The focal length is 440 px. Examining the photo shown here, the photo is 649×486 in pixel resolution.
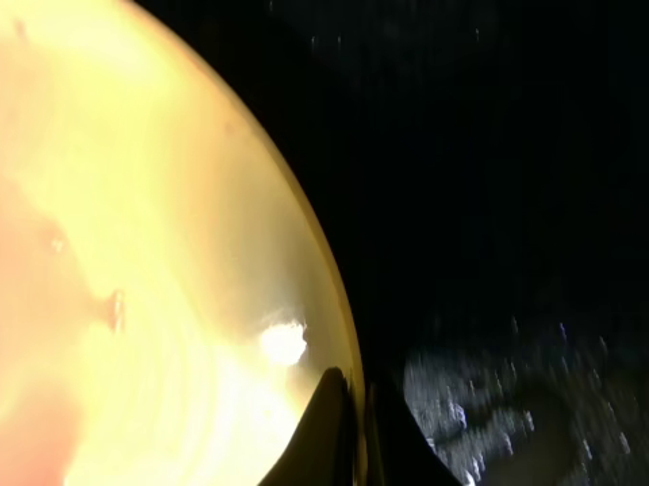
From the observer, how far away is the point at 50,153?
101 millimetres

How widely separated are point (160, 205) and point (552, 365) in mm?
96

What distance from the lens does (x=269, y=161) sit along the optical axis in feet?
0.31

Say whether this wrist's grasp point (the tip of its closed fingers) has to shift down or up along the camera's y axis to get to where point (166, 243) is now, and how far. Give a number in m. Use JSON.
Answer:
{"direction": "up", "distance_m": 0.034}

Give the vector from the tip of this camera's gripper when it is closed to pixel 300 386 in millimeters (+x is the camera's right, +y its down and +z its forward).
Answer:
(-10, -2, 4)

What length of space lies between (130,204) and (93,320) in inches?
1.25

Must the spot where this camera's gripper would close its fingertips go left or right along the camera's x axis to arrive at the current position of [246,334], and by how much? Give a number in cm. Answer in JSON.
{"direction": "left", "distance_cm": 2.2}

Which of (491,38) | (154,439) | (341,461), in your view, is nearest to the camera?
(341,461)

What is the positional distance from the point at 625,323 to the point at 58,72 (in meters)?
0.14

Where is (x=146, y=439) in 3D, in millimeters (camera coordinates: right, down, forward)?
(-45, 50, 112)

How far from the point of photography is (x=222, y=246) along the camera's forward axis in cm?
9.8

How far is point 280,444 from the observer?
10.5 cm

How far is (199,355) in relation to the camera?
104 millimetres

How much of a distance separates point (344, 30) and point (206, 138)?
3.7 centimetres

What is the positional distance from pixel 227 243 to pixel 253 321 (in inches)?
0.73

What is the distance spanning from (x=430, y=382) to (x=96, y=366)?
82mm

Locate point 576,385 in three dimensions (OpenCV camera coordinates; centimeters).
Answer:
(5.9, 3.3, 9.9)

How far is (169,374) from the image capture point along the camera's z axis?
0.11 meters

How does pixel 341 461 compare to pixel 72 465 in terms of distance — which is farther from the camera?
pixel 72 465

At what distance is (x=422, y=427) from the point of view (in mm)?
107

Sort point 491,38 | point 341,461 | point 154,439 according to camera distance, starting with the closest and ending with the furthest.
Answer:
point 341,461
point 491,38
point 154,439

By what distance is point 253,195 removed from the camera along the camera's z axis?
0.314 feet

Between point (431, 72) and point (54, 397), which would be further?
point (54, 397)

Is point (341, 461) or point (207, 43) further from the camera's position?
point (207, 43)

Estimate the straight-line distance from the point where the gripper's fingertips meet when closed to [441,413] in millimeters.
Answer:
27

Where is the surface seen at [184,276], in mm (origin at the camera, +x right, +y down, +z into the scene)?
(-32, 8, 101)

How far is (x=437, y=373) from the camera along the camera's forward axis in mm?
104
